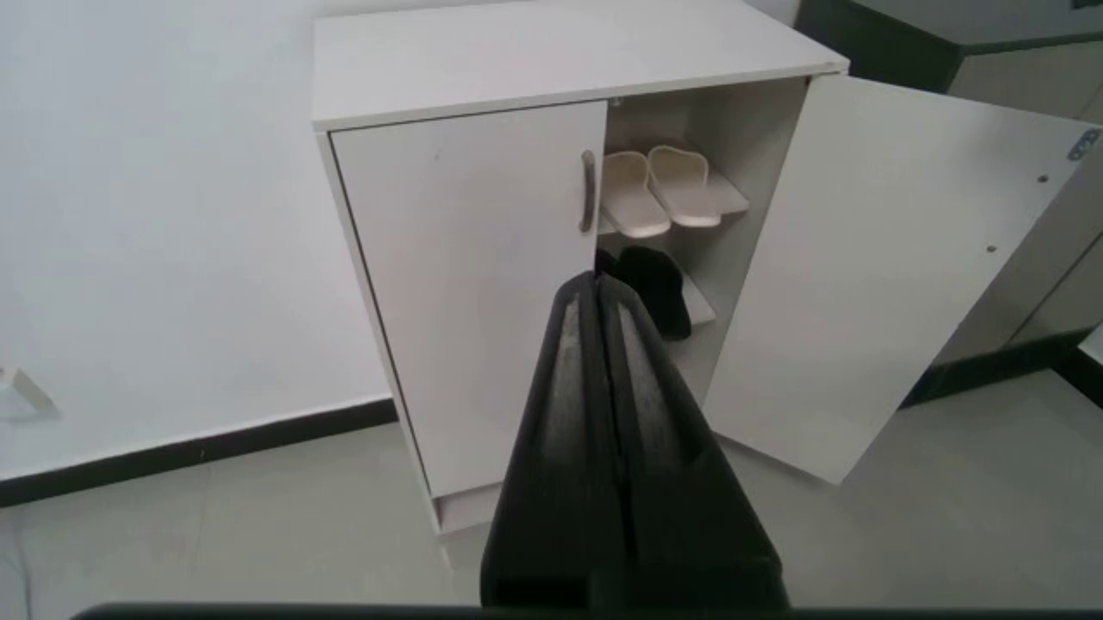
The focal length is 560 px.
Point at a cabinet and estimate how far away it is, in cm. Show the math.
Position in the image: (516, 50)
Edge pixels: (361, 278), (1057, 190)
Size in pixels = √((1057 - 361)² + (278 - 190)²) = 702 px
Real size ≈ 76.6 cm
Depth = focal length × real size / size in pixels = 560 × 76.6 / 702 = 61.1 cm
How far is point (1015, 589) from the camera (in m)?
1.112
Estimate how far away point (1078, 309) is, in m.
1.288
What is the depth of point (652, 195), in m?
0.833
